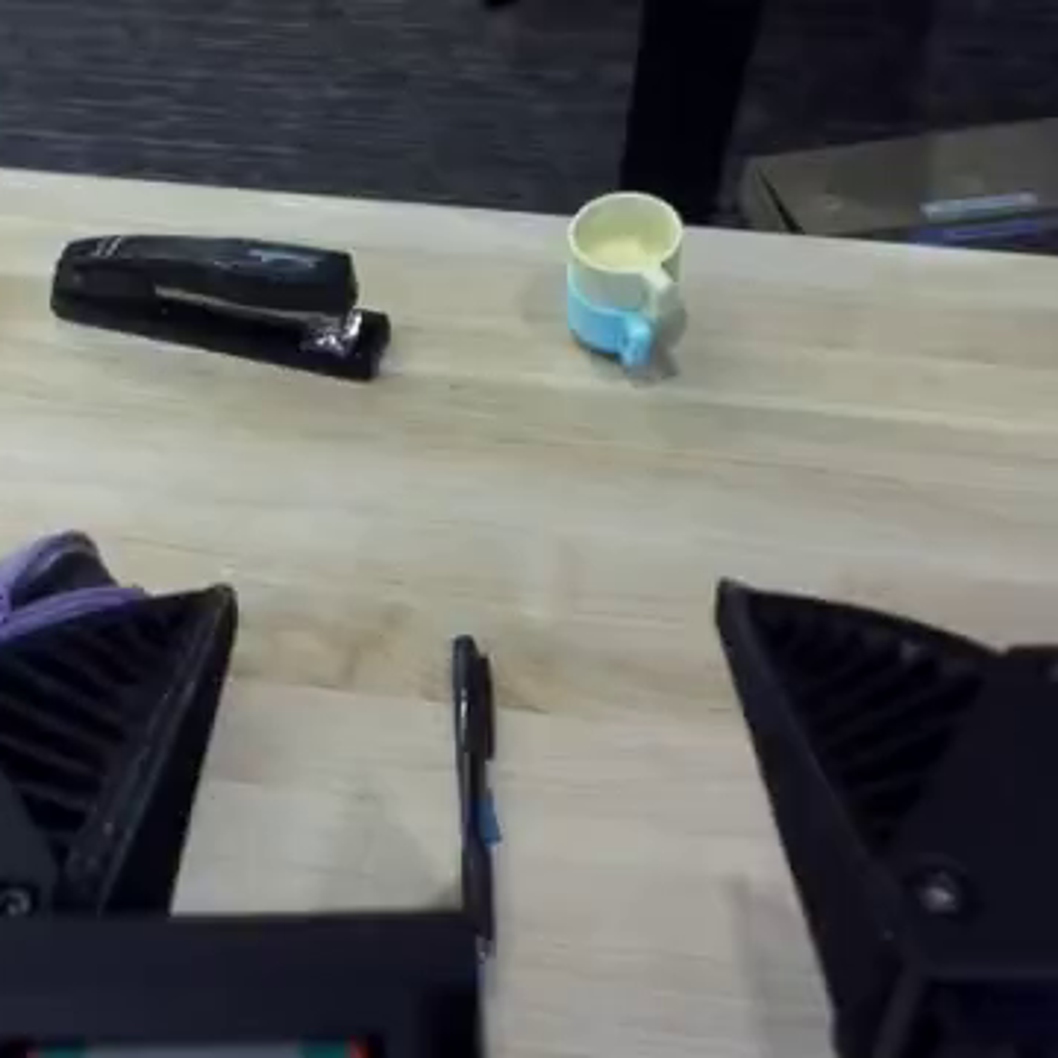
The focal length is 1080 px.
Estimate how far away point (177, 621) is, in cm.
16.5
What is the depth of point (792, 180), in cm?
185.6
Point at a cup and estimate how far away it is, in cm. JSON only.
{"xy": [627, 277], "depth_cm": 51.5}
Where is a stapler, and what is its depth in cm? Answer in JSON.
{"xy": [221, 304], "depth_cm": 55.8}
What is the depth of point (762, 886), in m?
0.424
